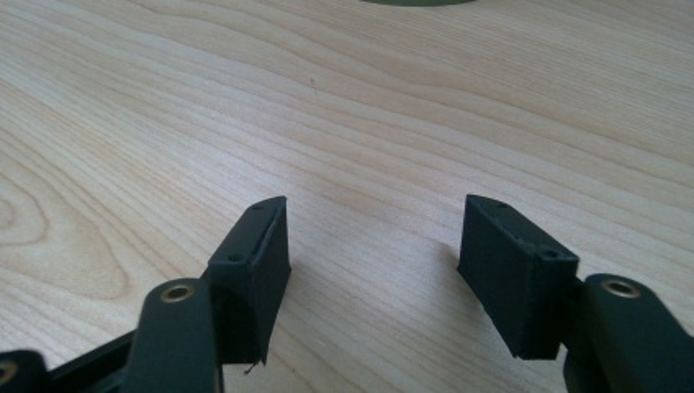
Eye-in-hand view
Input: Work out how far the point at 413,194 is from the camera's viewpoint. Use a full sentence.
Output: In this image, the depth of the point at 413,194 is roughly 12.3 cm.
Input: distance from camera to the point at 665,280? Use a full sentence.
Output: The point at 665,280 is at a depth of 10.7 cm.
Input: Range to the point at 252,36? Use a full sentence.
Output: The distance from the camera to the point at 252,36 comes out to 16.8 cm.
Input: From where this photo was taken, how far away is the point at 411,162? Use a full sentence.
Output: Relative to the camera, the point at 411,162 sits at a depth of 13.0 cm.
